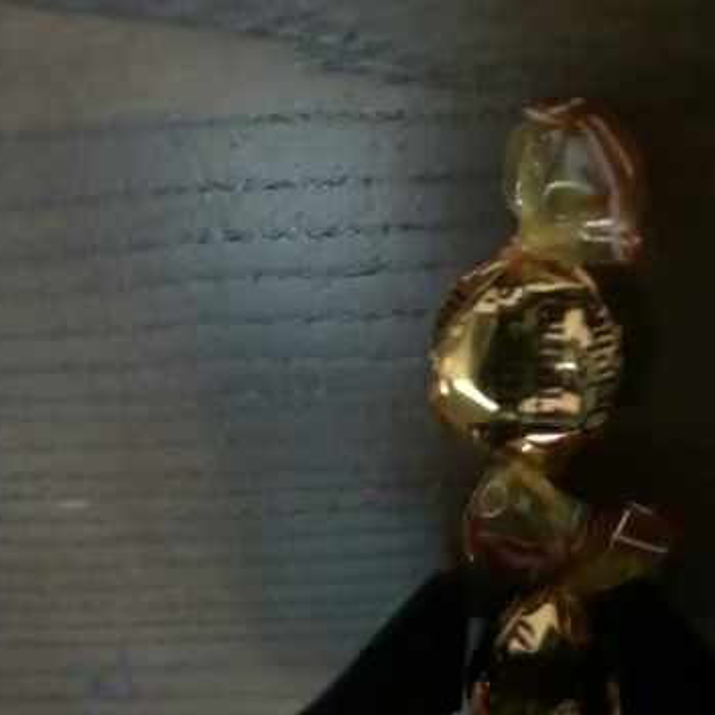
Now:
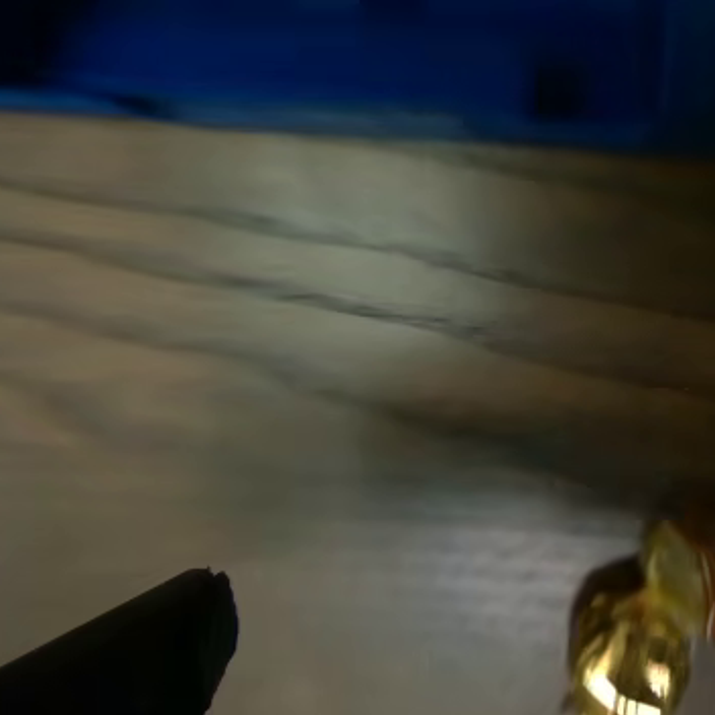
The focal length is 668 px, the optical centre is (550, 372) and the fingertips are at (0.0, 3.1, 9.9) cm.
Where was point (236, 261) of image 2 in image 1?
out of view
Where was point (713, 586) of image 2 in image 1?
[614, 167]
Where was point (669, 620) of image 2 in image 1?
[557, 264]
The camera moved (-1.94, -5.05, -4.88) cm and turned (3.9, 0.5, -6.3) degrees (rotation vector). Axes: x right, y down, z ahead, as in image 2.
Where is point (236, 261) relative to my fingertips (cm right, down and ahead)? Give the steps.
Match in image 1: out of view, so can't triangulate
Depth ≈ 11.9 cm
Right of the camera = (x - centre x) · depth / focal length = (236 - 550) · 11.9 / 668 = -5.6 cm
Down from the camera = (y - centre y) · depth / focal length = (261 - 372) · 11.9 / 668 = -2.0 cm
Offset = (right, down, depth) - fingertips = (-5.6, -2.0, 11.9) - (0.0, 3.1, 9.9) = (-5.6, -5.1, 2.0) cm
Between the fingers? no
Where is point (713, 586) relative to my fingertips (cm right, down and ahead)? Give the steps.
Match in image 1: (614, 167)
Lens distortion: small
Corrected for the turn = (614, 167) rotated by (-3.9, -0.5, 6.3) degrees = (626, 224)
Shift in y = 224 - 586 = -362 px
Pixels from centre = 224 - 372 = -148 px
Depth = (focal length · move down - pixels from centre · move ahead) / shift = (668 · (-5.05) - (-148) · (-4.88)) / (-362) = (-3373.4 - 722.24) / (-362) = -4095.64 / (-362) = 11.3 cm
Right of the camera = (x - centre x) · depth / focal length = (713 - 550) · 11.3 / 668 = 2.8 cm
Down from the camera = (y - centre y) · depth / focal length = (586 - 372) · 11.3 / 668 = 3.6 cm
Offset = (right, down, depth) - fingertips = (2.8, 3.6, 11.3) - (0.0, 3.1, 9.9) = (2.8, 0.5, 1.4) cm
Between the fingers? maybe
